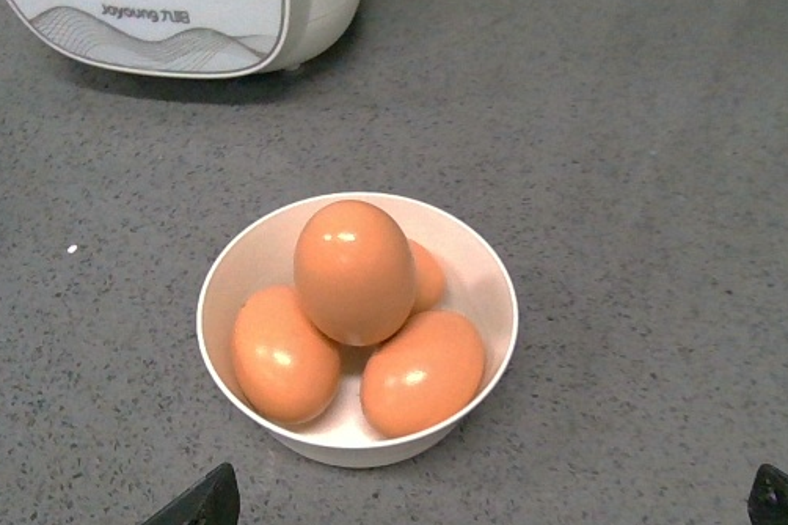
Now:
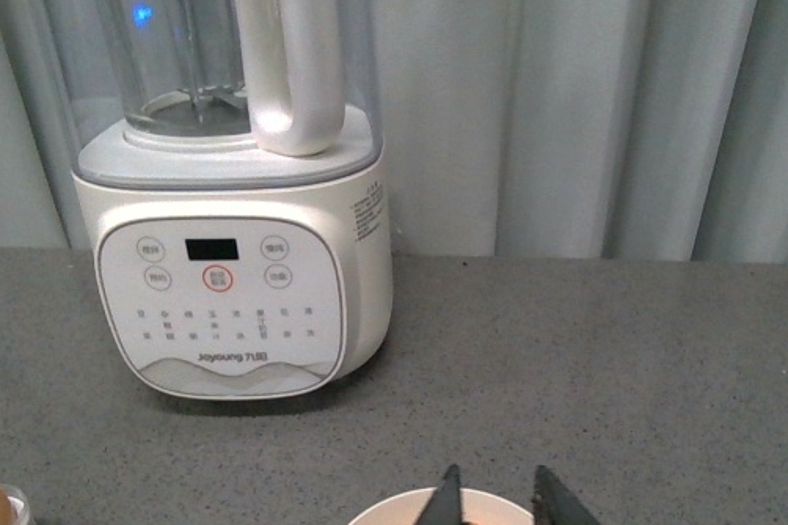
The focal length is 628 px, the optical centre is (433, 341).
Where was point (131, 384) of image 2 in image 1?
[39, 49]
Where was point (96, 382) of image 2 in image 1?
out of view
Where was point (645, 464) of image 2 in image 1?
[637, 207]
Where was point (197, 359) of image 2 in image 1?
[100, 11]
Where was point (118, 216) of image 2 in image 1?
out of view
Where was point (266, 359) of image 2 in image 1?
[188, 21]
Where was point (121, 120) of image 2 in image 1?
out of view
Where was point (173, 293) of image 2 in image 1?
out of view
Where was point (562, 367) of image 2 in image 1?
[566, 86]
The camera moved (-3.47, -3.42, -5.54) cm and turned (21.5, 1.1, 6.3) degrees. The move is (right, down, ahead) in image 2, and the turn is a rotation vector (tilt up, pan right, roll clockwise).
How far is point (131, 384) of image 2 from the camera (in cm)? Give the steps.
Same point in image 1: (39, 49)
Lens distortion: small
Without the rotation = (39, 49) rotated by (-21.5, -1.1, -6.3) degrees = (40, 342)
Disparity in x = 40 - 131 = -91 px
Pixels from centre = 40 - 433 = -393 px
Depth = (focal length * move right - pixels from centre * move ahead) / disparity = (628 * (-3.47) - (-393) * (-5.54)) / (-91) = (-2179.16 - 2177.22) / (-91) = -4356.38 / (-91) = 47.9 cm
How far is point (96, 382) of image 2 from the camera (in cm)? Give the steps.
Same point in image 1: out of view, so can't triangulate
Estimated depth ≈ 47.8 cm
